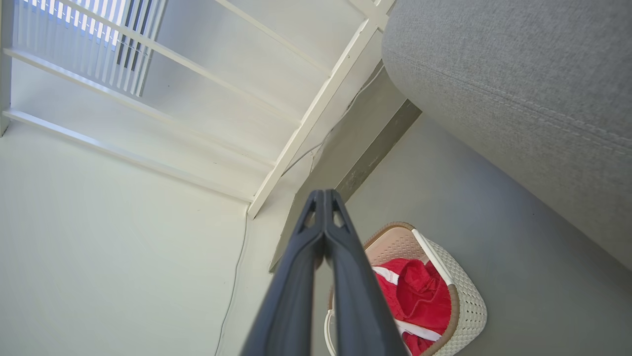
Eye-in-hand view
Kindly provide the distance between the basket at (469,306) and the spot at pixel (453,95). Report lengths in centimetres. 29.3 cm.
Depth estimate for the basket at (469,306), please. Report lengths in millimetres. 338 mm.
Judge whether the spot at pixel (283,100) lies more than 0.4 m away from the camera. Yes.
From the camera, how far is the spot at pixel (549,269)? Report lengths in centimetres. 33.8 cm.
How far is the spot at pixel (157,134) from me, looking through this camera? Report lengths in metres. 0.886 m.
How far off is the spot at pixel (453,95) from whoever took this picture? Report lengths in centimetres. 25.1 cm.
